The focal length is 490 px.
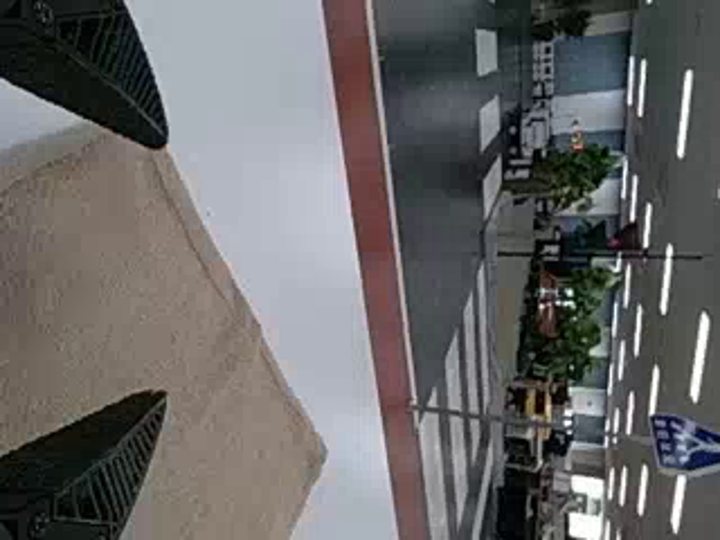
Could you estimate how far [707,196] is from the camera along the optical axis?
5980 millimetres

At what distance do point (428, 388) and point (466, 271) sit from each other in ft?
6.211

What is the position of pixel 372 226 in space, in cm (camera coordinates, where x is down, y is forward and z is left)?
(-25.9, 288.1, -7.3)

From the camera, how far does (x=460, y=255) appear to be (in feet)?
17.149

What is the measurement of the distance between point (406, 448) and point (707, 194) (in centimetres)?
516.5

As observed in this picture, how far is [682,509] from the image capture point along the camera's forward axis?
663.6cm

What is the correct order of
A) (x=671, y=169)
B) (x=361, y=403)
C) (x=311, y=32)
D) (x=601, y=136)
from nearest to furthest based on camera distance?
(x=311, y=32) → (x=361, y=403) → (x=671, y=169) → (x=601, y=136)

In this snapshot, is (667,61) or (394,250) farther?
(667,61)

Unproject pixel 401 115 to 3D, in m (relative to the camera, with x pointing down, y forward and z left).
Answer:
(-1.064, 3.355, -0.287)

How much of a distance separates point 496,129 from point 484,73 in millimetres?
1284

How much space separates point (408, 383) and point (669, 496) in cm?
622.7

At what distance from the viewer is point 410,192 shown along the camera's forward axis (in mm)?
3571

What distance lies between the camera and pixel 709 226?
19.310 feet

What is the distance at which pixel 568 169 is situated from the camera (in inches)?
336.71

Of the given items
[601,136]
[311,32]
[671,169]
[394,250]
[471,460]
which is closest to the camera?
[311,32]

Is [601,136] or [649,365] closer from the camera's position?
[649,365]

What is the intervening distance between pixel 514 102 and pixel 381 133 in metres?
7.707

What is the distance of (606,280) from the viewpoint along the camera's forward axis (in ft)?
42.158

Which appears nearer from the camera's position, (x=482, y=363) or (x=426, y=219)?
(x=426, y=219)

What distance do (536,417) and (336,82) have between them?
7.183m

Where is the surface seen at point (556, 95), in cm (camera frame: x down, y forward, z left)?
(-500.7, 1388.1, -564.3)

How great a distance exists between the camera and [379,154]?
9.706 ft

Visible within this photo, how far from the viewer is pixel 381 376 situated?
3093 millimetres
